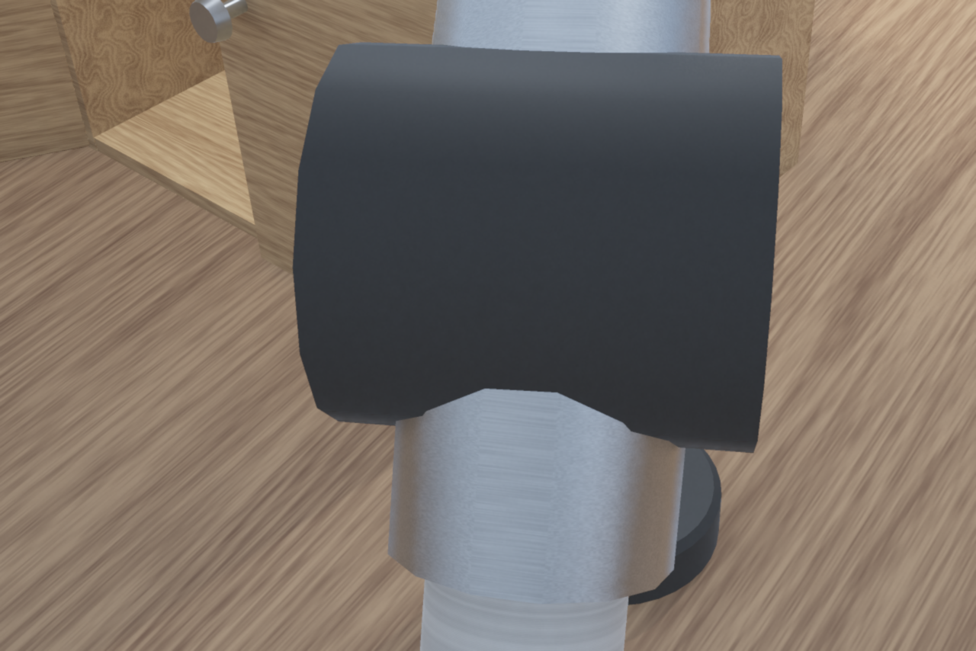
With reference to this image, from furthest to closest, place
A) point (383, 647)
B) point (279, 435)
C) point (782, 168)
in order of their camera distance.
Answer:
point (782, 168), point (279, 435), point (383, 647)

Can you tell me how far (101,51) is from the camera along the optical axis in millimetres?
1010

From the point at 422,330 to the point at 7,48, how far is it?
80.8 centimetres

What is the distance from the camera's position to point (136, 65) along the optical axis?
1.039 meters

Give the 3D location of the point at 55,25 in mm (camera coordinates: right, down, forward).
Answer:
(-306, -212, 980)

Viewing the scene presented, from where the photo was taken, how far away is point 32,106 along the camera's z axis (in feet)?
3.323

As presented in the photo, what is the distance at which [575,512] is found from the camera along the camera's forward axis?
11.00 inches

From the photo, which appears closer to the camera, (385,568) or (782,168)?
(385,568)

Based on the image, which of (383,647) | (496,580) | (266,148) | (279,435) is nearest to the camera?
(496,580)

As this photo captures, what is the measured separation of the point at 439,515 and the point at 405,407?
0.023 metres

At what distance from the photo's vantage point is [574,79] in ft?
0.896

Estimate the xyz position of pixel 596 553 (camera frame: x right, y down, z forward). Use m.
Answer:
(0.022, 0.046, 0.282)

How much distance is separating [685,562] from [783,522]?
0.243ft

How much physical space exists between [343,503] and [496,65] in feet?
1.636

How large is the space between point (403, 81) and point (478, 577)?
0.101 m

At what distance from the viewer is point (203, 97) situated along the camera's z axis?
107.3cm

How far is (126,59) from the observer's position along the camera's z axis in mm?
1030

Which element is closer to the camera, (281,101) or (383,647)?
(383,647)

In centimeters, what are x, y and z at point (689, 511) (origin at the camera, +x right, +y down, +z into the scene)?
(10.0, 9.2, 68.4)

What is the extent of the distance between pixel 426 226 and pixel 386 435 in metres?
0.532

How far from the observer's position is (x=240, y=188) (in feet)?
3.188

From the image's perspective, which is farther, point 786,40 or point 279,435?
point 786,40

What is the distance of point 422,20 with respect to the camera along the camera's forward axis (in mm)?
684
